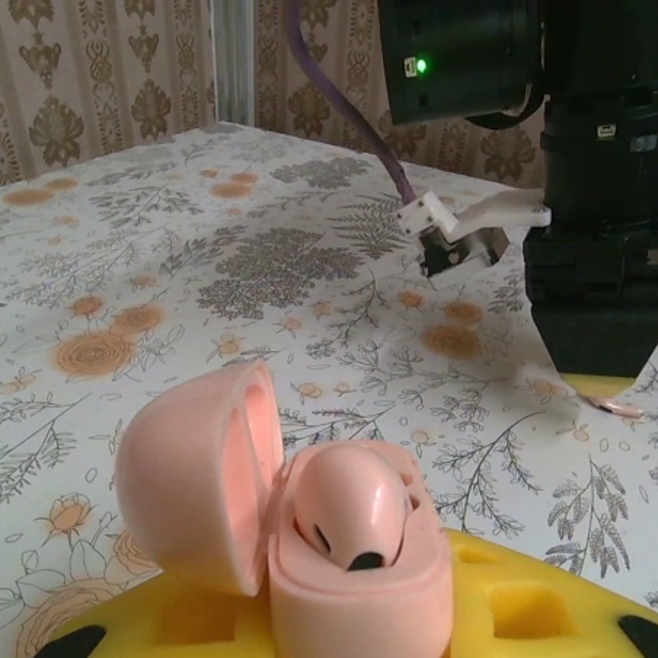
In the frame, the earbud relative to the coral-pink charging case near (204, 481) is on the right.
direction to move the earbud to reach the lid, left or right: left
